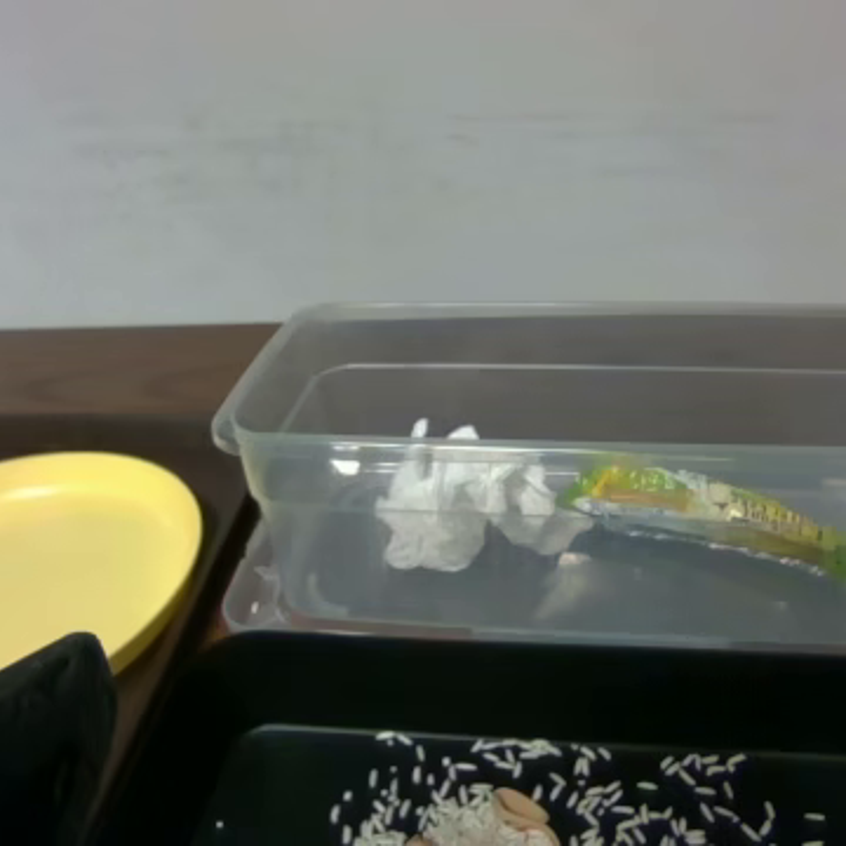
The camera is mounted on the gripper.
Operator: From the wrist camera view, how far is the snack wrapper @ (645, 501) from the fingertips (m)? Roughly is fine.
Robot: 0.20 metres
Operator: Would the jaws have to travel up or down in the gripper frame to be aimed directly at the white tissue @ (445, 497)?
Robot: down
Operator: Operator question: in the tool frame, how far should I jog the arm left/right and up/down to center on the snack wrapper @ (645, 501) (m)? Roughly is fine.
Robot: 0.06 metres to the right, 0.07 metres down
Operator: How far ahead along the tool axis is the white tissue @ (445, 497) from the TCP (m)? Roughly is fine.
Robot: 0.18 metres
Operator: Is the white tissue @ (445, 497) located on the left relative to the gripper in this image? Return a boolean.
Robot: true
